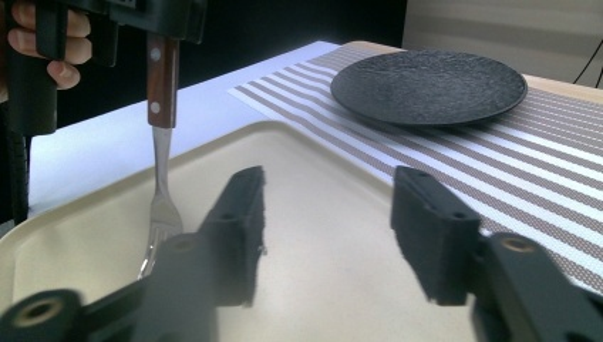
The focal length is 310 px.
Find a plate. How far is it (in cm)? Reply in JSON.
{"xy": [411, 89], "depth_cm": 37.5}
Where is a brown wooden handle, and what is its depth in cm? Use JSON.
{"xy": [162, 46], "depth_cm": 16.1}
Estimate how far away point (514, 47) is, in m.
1.254
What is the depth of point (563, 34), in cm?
112.4
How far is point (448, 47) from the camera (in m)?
1.445
